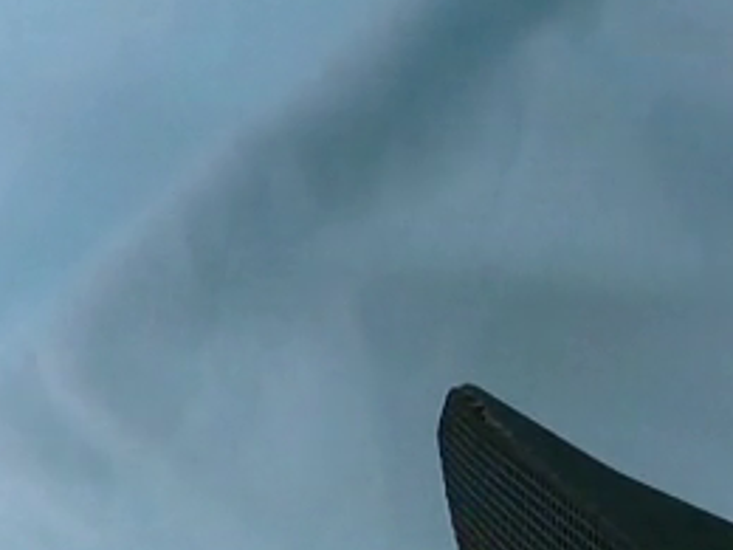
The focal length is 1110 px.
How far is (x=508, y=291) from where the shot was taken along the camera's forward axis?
0.700 feet

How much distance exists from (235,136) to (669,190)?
82mm

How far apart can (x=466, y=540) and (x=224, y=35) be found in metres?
0.12

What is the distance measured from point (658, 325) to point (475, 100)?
0.05 m

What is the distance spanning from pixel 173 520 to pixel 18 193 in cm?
8.3

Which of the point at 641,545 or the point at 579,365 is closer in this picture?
the point at 641,545

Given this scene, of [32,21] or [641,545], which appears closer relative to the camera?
[641,545]

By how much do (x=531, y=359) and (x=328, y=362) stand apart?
0.133ft

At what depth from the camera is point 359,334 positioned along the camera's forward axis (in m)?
0.23

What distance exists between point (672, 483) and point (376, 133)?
83 millimetres

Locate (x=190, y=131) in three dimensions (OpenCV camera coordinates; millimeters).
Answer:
(-36, -30, 226)

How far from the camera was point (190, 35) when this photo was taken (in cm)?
22.0

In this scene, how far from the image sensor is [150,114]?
22.8 cm

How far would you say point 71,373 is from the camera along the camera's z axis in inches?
9.89

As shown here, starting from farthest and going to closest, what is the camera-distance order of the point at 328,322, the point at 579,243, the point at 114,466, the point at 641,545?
the point at 114,466 → the point at 328,322 → the point at 579,243 → the point at 641,545

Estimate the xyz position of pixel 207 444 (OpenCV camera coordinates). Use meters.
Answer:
(-0.035, 0.038, 0.244)

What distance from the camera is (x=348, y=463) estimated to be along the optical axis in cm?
23.4

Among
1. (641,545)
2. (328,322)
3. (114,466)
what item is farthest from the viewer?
(114,466)

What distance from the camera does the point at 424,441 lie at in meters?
0.23

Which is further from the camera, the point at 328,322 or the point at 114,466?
the point at 114,466

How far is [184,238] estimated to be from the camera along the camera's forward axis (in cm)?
23.2

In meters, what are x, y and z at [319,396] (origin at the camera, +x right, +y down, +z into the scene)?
(-0.010, 0.025, 0.231)

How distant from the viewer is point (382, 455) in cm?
23.0
